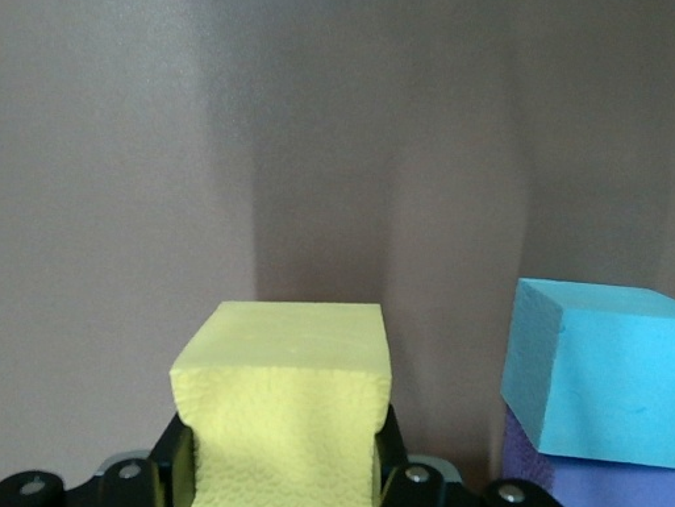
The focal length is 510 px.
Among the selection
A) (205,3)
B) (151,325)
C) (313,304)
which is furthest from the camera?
(151,325)

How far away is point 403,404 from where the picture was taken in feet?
0.827

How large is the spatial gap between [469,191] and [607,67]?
0.082 metres

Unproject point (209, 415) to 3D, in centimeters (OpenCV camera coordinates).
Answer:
(-3.5, 4.5, 13.9)

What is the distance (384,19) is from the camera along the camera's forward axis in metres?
0.222

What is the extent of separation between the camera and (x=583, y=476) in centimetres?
19.9

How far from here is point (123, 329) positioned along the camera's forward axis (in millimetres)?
238

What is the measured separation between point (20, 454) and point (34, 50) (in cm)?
19.2

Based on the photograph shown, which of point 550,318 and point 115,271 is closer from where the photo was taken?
point 550,318

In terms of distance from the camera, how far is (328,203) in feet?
0.768

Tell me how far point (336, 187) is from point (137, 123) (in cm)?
9.3

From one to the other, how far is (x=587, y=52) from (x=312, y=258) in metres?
0.154

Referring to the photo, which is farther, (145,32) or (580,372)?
(145,32)

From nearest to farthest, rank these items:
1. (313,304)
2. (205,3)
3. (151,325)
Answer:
(313,304)
(205,3)
(151,325)

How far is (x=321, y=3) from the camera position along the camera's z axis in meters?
0.220

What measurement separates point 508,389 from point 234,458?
0.149 meters

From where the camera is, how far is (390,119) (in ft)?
0.752

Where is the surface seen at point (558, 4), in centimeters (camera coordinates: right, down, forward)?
(9.7, -10.9, 22.5)

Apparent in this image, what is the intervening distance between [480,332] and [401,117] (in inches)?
4.26

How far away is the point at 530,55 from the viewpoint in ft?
0.749

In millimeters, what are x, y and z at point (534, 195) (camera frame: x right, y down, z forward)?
(91, -27, 239)

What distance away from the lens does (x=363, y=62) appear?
225 mm
